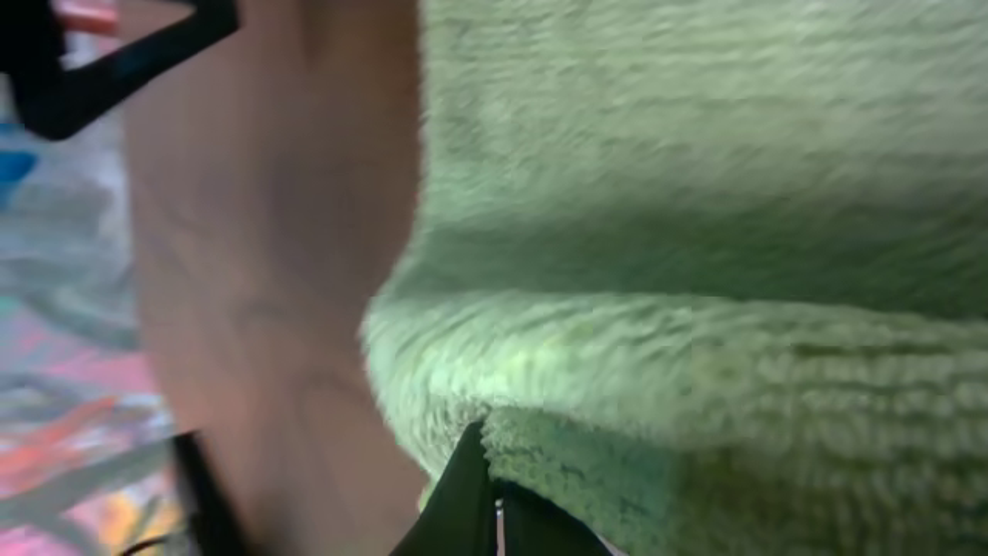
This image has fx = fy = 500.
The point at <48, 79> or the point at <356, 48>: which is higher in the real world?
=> point at <48, 79>
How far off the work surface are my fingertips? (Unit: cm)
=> 2.6
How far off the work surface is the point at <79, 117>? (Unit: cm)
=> 7.3
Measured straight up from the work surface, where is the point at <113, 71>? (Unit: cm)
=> 6.4
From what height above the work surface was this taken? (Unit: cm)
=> 8.5
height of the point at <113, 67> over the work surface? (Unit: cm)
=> 6.4
